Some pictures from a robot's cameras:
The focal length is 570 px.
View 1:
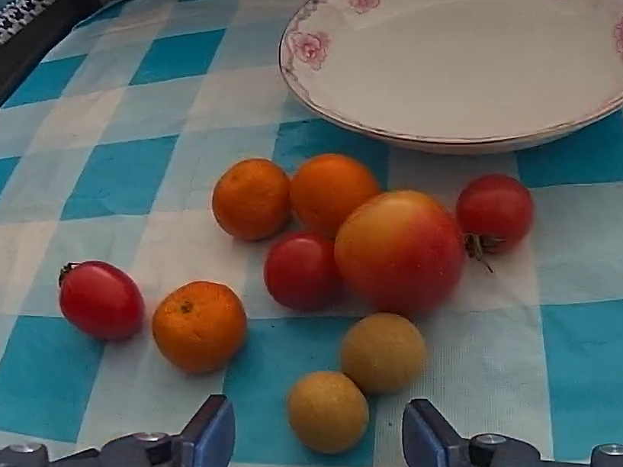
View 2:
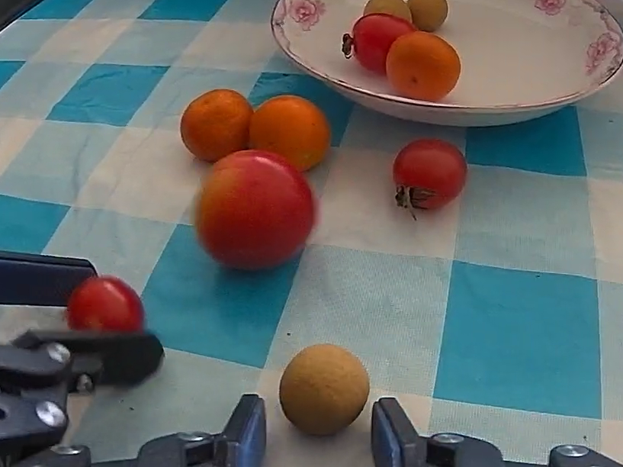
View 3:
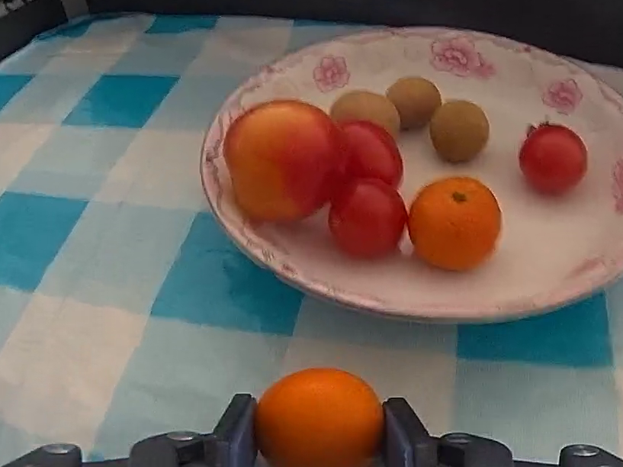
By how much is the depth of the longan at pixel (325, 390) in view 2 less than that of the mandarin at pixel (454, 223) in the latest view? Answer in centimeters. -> 3.9cm
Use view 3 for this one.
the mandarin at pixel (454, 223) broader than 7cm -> No
